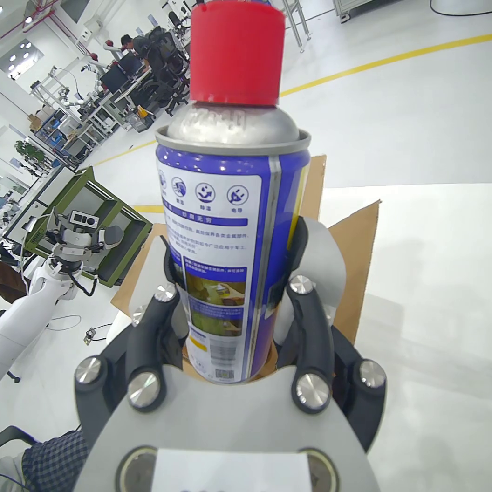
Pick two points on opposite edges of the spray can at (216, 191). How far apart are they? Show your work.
Physical size: about 5.4 cm
Opposite edges: (161, 193), (303, 189)
Size in pixels = sqrt((303 - 161)^2 + (193 - 189)^2) = 142 px
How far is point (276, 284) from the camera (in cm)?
10.5
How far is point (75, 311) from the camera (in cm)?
209.1
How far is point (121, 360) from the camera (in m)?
0.07
